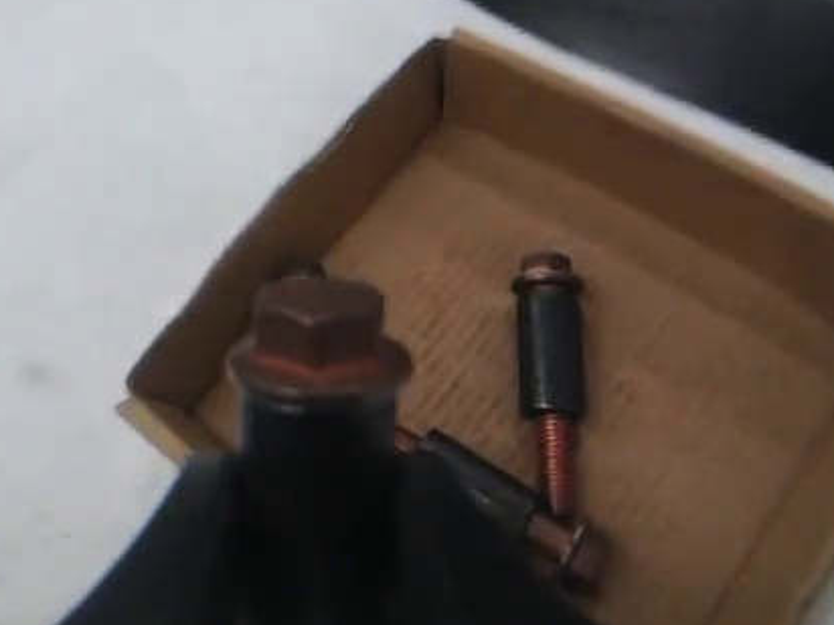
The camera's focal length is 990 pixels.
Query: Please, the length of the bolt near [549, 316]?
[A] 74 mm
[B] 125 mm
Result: A
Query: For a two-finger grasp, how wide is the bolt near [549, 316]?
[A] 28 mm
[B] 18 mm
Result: B
